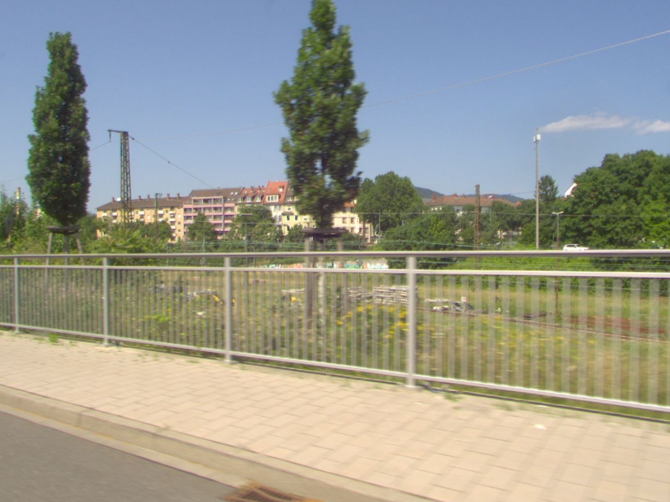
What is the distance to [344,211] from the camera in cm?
864

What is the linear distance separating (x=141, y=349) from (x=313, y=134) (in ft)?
12.7

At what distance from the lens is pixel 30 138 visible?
1180 cm

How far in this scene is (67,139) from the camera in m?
12.5

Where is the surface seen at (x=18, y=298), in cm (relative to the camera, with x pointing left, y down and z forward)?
(544, 78, 936)

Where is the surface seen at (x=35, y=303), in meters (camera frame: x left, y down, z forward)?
(5.00, 0.83, 9.09)

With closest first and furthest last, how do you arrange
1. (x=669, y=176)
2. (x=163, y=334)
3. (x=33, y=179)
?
1. (x=163, y=334)
2. (x=33, y=179)
3. (x=669, y=176)

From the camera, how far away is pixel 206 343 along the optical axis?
783cm

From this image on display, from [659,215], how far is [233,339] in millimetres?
81745

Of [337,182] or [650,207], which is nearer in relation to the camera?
[337,182]

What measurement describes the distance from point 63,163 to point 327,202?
264 inches

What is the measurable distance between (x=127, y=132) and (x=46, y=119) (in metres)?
30.3

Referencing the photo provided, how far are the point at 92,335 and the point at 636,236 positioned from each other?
271 ft

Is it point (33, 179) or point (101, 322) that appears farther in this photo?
point (33, 179)

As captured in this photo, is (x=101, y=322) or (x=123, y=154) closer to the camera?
(x=101, y=322)

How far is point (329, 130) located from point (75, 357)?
15.2 ft

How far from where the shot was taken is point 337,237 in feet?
28.0

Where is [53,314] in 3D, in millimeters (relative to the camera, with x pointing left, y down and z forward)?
(5005, 1092, 9685)

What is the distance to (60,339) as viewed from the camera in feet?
28.2

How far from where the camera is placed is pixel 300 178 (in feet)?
27.4

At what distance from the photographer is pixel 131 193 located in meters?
40.9

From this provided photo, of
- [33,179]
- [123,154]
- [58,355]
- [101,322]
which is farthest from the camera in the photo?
[123,154]

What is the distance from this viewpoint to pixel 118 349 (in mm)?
7708
